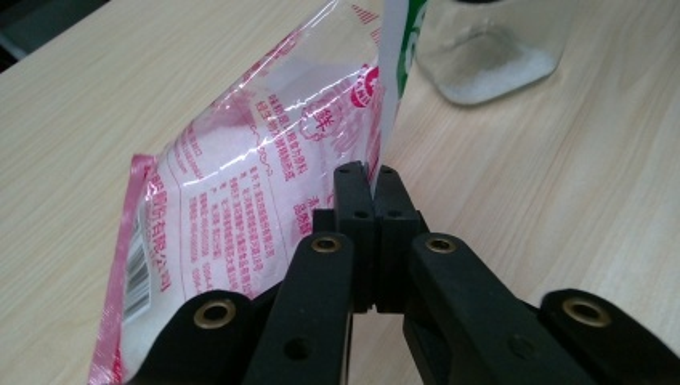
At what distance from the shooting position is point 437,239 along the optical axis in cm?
7.7

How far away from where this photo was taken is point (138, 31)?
36.6cm

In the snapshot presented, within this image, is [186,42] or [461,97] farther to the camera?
[186,42]

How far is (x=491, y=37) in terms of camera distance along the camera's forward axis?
0.24m

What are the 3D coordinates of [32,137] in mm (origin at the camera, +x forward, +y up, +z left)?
(295, 48, 263)

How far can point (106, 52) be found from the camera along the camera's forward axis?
35.5 cm

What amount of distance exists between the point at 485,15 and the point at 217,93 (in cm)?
21.3

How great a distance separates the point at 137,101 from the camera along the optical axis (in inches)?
11.51

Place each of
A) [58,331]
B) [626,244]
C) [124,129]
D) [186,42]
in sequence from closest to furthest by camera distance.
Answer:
[626,244] < [58,331] < [124,129] < [186,42]

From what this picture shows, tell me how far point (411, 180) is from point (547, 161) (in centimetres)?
7.1

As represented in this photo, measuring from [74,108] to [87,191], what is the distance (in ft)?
0.38

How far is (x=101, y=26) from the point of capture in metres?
0.39

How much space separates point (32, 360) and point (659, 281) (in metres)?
0.30

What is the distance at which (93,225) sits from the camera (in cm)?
22.3

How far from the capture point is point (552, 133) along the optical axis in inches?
7.50

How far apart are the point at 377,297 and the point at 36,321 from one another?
0.695 ft

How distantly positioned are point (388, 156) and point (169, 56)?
9.66 inches

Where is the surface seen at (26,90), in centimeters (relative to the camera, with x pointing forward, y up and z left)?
(34.4, 10.2, 31.2)

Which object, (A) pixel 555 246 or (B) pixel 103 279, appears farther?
(B) pixel 103 279

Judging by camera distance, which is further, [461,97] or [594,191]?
[461,97]

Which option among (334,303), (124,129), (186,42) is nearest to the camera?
(334,303)

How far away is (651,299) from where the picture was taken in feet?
0.46

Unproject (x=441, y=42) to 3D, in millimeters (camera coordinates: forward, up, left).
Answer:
(252, 109, -74)
